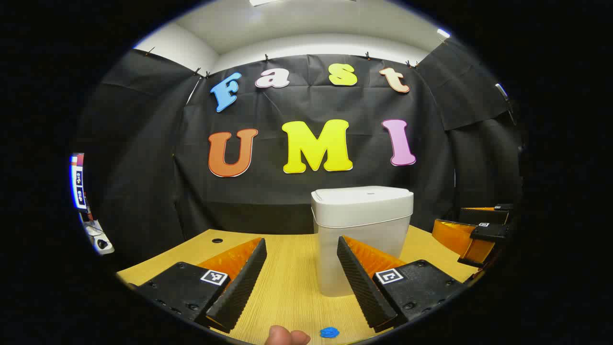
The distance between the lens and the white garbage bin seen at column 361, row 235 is 21.2 cm.
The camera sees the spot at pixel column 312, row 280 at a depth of 32.4 cm.
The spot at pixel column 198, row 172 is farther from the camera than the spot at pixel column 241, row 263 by 57.8 cm.
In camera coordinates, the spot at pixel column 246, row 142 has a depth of 70.5 cm.
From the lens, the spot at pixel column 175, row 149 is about 63.5 cm away.
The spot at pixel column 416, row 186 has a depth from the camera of 66.9 cm.
